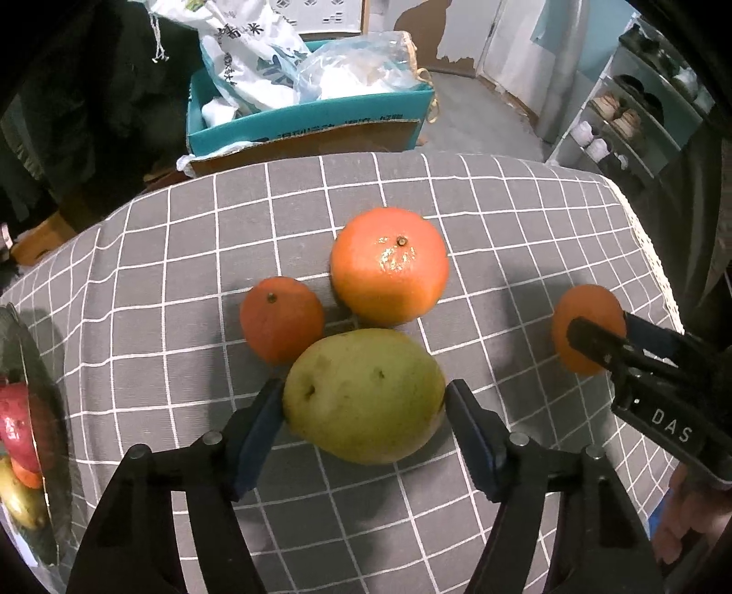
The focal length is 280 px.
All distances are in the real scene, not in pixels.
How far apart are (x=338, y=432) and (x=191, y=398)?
103mm

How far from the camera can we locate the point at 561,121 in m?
0.84

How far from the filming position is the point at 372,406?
0.279ft

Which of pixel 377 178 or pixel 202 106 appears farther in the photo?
pixel 202 106

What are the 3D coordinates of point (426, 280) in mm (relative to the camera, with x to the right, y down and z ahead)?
(31, -14, 136)

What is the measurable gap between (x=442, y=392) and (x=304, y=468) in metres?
0.09

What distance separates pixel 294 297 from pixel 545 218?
239 mm

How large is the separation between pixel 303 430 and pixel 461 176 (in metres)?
0.22

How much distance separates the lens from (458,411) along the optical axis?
0.09m

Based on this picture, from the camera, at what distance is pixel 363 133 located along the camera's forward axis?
1.141ft

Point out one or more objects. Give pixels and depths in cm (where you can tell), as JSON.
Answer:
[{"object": "small tangerine", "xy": [281, 317], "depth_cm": 12.5}, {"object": "green-yellow mango", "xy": [363, 395], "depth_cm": 8.6}, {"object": "glass bowl", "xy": [32, 511]}, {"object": "grey checked tablecloth", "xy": [525, 219], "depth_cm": 21.5}, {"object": "large orange", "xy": [389, 265], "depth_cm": 13.0}, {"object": "teal cardboard box", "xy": [311, 119], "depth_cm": 29.2}]

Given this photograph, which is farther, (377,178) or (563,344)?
(377,178)

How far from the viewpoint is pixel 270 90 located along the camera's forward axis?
0.954 feet

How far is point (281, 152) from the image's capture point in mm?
323

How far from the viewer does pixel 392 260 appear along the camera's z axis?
0.428 ft

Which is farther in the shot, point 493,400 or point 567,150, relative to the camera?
point 567,150

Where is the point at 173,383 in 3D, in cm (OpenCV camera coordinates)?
(-11.2, 4.4, 13.3)

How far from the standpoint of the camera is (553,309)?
0.642 ft
